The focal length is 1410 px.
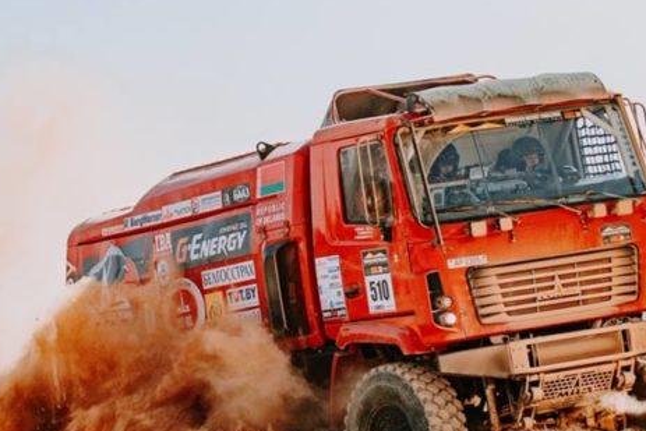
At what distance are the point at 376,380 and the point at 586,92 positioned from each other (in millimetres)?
3205

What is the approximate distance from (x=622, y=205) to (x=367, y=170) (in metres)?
2.28

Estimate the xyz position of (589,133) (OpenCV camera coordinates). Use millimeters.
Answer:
(2390, -735, 12673)

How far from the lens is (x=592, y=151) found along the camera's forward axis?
1265cm

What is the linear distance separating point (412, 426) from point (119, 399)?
359 centimetres

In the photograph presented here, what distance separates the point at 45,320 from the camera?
616 inches

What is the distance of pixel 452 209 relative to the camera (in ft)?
39.9

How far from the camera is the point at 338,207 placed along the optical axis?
13.0m

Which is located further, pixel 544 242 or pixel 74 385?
pixel 74 385

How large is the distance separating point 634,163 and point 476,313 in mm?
2044

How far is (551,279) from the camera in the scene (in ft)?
40.3

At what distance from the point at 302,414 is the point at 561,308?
10.3ft

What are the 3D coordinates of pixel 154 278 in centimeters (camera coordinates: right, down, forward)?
(-187, 70, 1557)

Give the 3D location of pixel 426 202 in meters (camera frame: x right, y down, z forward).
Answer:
(0.89, -0.11, 12.13)

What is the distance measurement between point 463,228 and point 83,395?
4974 mm

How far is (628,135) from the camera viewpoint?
41.8 ft

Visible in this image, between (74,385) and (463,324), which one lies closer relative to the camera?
(463,324)

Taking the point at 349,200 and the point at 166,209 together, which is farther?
the point at 166,209

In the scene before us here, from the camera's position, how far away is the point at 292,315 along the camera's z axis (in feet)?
45.5

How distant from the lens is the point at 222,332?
14.2m

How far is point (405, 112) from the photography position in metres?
12.5
